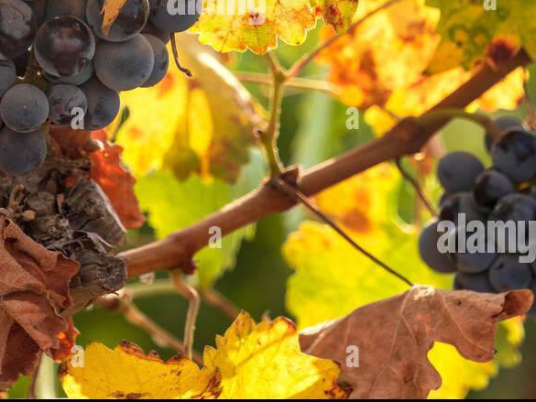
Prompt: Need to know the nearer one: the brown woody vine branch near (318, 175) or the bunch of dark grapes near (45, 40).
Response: The bunch of dark grapes.

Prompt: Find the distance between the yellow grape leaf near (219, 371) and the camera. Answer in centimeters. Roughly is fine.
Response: Roughly 43 cm.

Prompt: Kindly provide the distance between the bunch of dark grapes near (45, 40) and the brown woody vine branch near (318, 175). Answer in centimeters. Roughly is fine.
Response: Roughly 11 cm.

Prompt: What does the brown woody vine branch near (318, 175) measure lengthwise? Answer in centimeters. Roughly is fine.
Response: Roughly 13 cm.

